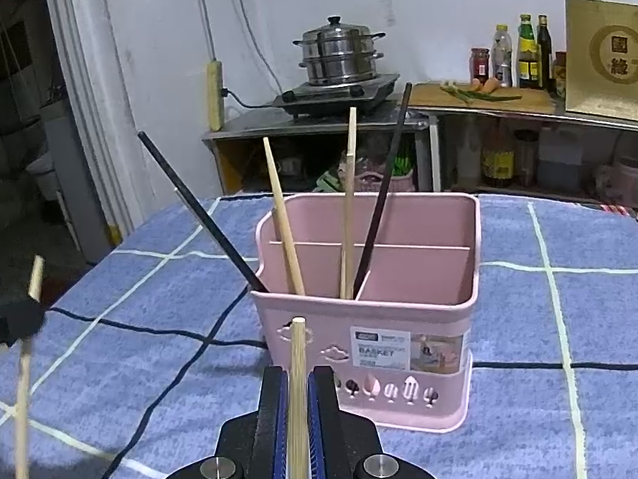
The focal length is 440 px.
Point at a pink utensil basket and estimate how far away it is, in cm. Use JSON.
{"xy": [393, 346], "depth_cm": 26.7}
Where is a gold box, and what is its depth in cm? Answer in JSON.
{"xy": [616, 44], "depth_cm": 76.1}
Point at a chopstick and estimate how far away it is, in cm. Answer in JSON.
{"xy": [377, 220], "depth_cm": 28.2}
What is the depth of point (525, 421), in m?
0.273
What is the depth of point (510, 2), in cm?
117.4
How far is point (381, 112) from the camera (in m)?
1.238
